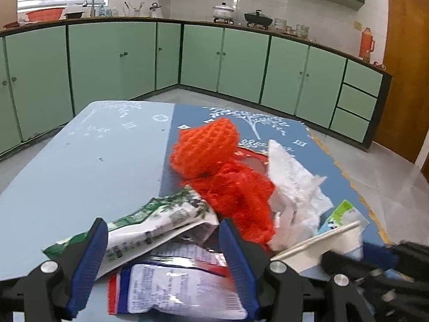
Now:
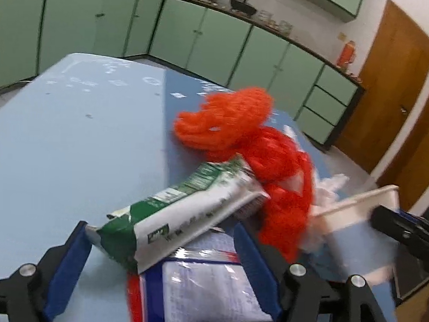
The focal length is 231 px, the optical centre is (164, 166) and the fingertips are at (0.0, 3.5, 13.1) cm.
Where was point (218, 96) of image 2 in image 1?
[188, 131]
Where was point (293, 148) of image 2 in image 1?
[249, 173]
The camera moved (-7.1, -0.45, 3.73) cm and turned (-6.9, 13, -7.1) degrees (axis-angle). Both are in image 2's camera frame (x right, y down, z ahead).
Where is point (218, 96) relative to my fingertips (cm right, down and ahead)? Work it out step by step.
Same point in image 1: (188, 131)
Lens distortion: small
Corrected for the turn = (188, 131) rotated by (6.9, -13, 7.1) degrees = (141, 102)
Disparity in x = 141 - 218 = -77 px
Pixels from centre = 141 - 164 = -23 px
Depth = (focal length * move right - pixels from centre * move ahead) / disparity = (231 * (-7.1) - (-23) * 3.73) / (-77) = (-1640.1 - (-85.79)) / (-77) = -1554.31 / (-77) = 20.2 cm
Right of the camera ~ 5.0 cm
Down from the camera ~ -6.5 cm
From the fingertips = (right, down, depth) - fingertips = (5.0, -6.5, 20.2) - (0.0, 3.5, 13.1) = (5.0, -10.0, 7.1) cm
Between the fingers? no
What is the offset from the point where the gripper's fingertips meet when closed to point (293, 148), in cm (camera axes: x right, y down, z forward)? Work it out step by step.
Same point in image 1: (249, 173)
Lens distortion: too large to triangulate
Estimated depth ~ 17.8 cm
Right of the camera ~ 11.3 cm
Down from the camera ~ -1.6 cm
From the fingertips = (right, down, depth) - fingertips = (11.3, -1.6, 17.8) - (0.0, 3.5, 13.1) = (11.3, -5.1, 4.7) cm
Between the fingers? no
